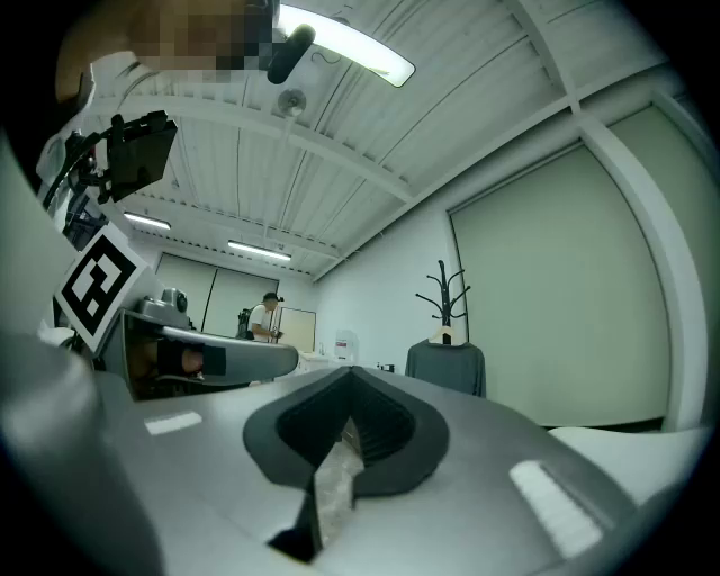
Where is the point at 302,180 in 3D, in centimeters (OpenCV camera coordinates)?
(-70.8, -131.2, 185.1)

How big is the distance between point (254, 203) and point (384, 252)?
82.96 inches

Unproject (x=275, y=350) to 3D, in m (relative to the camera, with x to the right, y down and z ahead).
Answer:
(-0.060, 0.046, 0.110)

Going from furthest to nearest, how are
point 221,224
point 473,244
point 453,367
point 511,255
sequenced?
1. point 221,224
2. point 473,244
3. point 511,255
4. point 453,367

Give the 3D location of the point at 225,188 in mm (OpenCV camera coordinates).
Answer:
(-1899, -1392, 1847)

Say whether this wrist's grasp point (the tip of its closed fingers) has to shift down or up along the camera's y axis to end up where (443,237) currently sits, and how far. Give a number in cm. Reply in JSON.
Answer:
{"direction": "up", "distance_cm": 54.9}

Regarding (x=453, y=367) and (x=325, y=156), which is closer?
(x=453, y=367)

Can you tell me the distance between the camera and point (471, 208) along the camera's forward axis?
4.949 feet

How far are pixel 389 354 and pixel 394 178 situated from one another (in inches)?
79.69

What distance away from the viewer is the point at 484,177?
1.240 metres

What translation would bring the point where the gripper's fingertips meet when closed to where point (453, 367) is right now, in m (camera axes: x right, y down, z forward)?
(0.569, 0.429, 0.771)

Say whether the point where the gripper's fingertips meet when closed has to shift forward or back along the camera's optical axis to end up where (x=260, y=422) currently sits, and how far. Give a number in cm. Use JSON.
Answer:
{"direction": "back", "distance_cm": 5.6}

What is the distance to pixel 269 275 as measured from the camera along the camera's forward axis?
439.0cm

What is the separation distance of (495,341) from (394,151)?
6.471 feet

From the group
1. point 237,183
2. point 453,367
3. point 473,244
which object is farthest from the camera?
point 237,183

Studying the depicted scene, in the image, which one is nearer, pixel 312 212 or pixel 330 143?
pixel 330 143

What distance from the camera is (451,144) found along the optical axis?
4.115 feet

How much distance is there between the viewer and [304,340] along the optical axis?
4161 millimetres

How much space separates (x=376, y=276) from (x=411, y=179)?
1377 millimetres

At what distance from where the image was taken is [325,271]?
13.606 ft

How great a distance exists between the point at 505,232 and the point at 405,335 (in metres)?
1.409

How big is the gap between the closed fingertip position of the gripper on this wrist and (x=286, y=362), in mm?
47

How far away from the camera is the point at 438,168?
4.939 ft

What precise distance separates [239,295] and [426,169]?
15.820ft

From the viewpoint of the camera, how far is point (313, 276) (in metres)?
4.874

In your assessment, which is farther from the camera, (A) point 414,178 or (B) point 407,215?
(B) point 407,215

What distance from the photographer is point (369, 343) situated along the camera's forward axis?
227.6 centimetres
